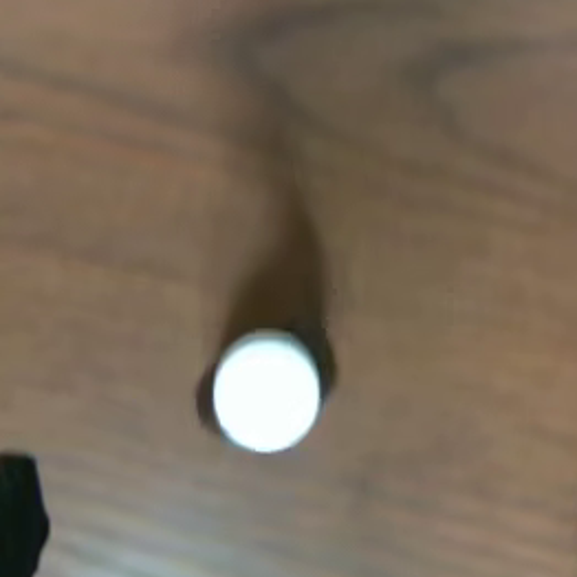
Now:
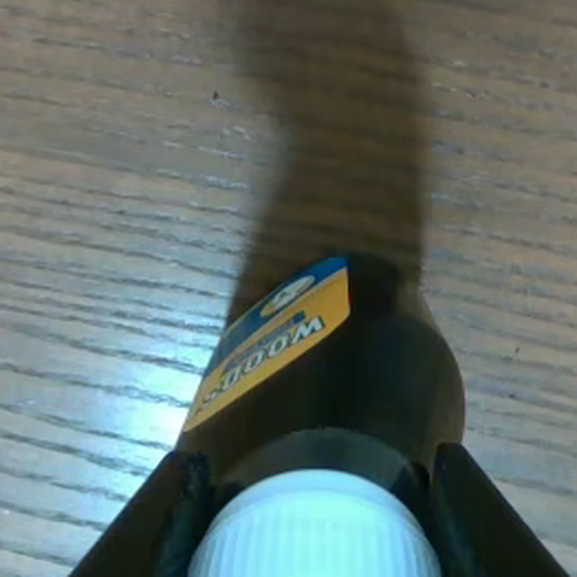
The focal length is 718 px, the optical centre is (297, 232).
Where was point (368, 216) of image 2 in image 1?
[298, 308]
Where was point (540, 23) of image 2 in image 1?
[382, 209]
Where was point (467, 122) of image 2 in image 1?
[349, 258]
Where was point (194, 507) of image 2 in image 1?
on the gripper
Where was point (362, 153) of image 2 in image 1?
[294, 273]
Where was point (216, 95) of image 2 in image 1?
[218, 243]
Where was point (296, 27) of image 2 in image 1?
[260, 210]
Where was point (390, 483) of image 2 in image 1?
on the gripper
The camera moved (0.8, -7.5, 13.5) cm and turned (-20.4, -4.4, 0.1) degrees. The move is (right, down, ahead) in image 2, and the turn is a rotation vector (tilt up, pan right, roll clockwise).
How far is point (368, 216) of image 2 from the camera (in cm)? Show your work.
Match in image 1: (298, 308)
Lens distortion: small
Without the rotation = (298, 308) rotated by (20.4, 4.4, -0.1) degrees = (355, 48)
Disparity in y = 48 - 216 = -168 px
Pixels from centre = 48 - 232 = -184 px
Depth = (focal length * move down - pixels from centre * move ahead) / disparity = (718 * (-7.5) - (-184) * 13.5) / (-168) = (-5385 - (-2484)) / (-168) = -2901 / (-168) = 17.3 cm
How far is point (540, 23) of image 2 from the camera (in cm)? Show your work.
Match in image 1: (382, 209)
Lens distortion: small
Without the rotation = (382, 209) rotated by (20.4, 4.4, -0.1) degrees = (448, -64)
Disparity in x = 448 - 540 = -92 px
Pixels from centre = 448 - 297 = 151 px
Depth = (focal length * move right - pixels from centre * move ahead) / disparity = (718 * 0.8 - 151 * 13.5) / (-92) = (574.4 - 2038.5) / (-92) = -1464.1 / (-92) = 15.9 cm
